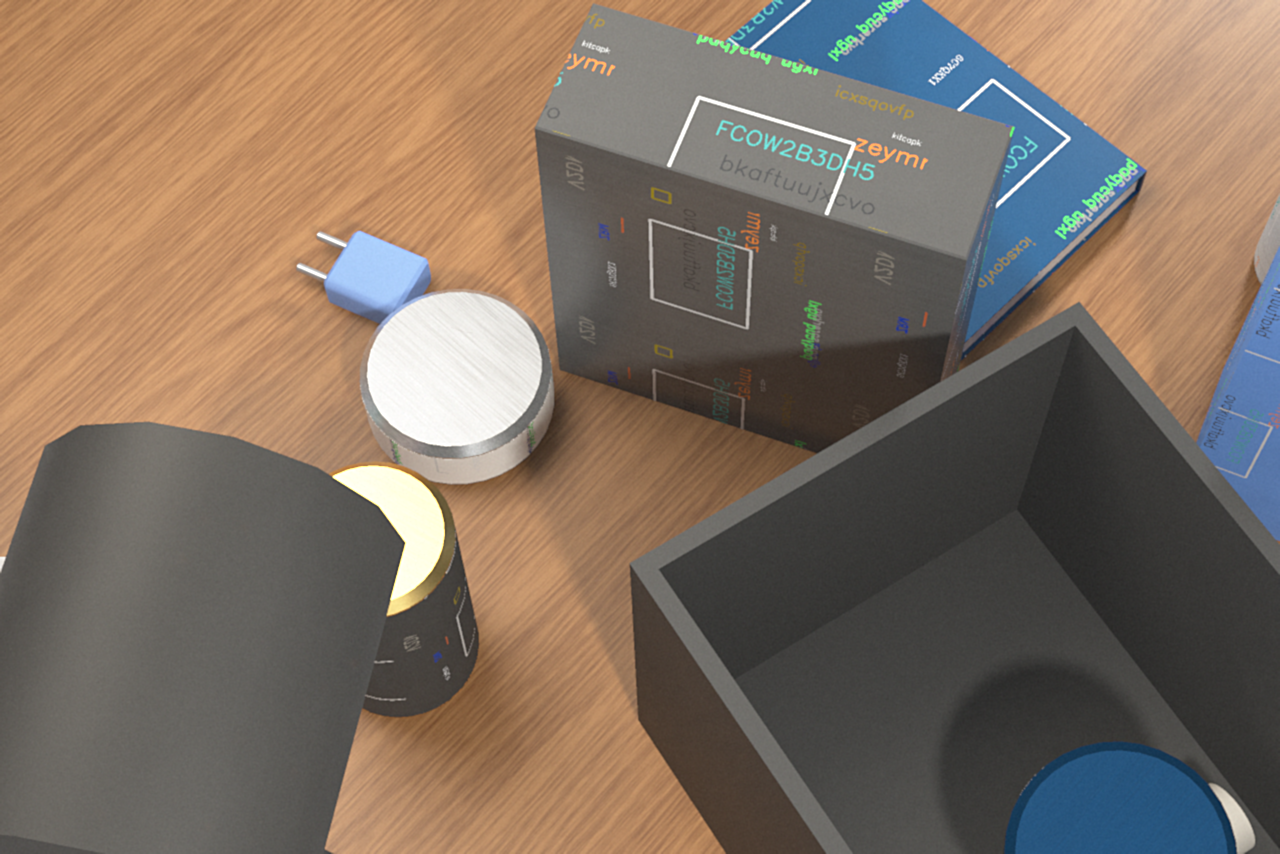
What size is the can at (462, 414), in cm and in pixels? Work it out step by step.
True size ≈ 8.8 cm
Endpoints: (438, 291), (476, 481)
Apparent size = √((476 − 438)² + (481 − 291)²) = 194 px
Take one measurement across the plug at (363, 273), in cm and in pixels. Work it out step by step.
True size ≈ 3.6 cm
Endpoints: (348, 309), (378, 239)
Apparent size = √((378 − 348)² + (309 − 239)²) = 76 px
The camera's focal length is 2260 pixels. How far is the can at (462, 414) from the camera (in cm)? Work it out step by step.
Depth = focal length × true size / apparent size = 2260 × 8.8 / 194 = 102.5 cm
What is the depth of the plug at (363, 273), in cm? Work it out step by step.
Depth = focal length × true size / apparent size = 2260 × 3.6 / 76 = 107.1 cm
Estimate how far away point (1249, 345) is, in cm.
87.1
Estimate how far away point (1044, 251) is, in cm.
103.9
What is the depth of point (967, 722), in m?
0.954
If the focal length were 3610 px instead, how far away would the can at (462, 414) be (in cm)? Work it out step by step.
Depth = focal length × true size / apparent size = 3610 × 8.8 / 194 = 163.8 cm
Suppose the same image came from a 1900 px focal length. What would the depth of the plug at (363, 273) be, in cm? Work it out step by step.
Depth = focal length × true size / apparent size = 1900 × 3.6 / 76 = 90.0 cm
